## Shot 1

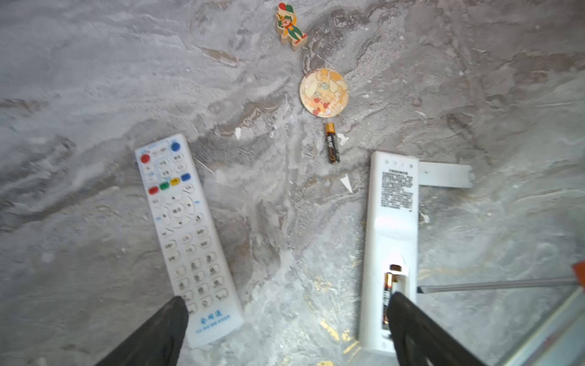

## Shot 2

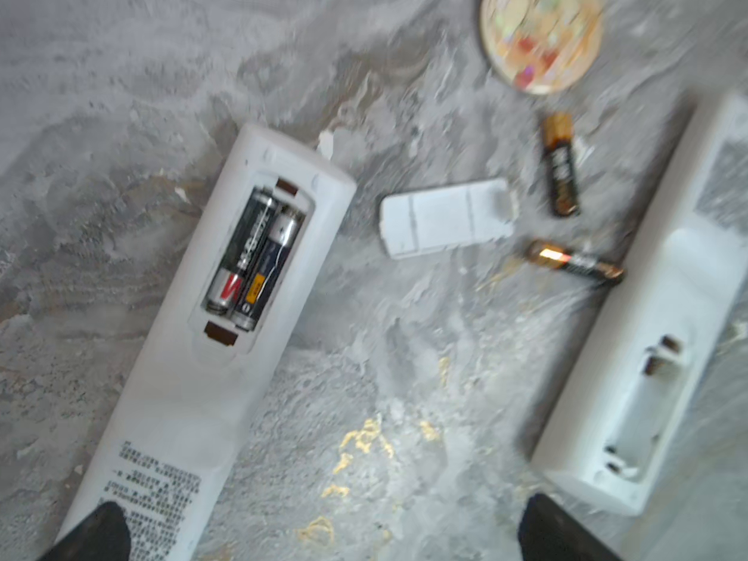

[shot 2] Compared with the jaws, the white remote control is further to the right in the image.
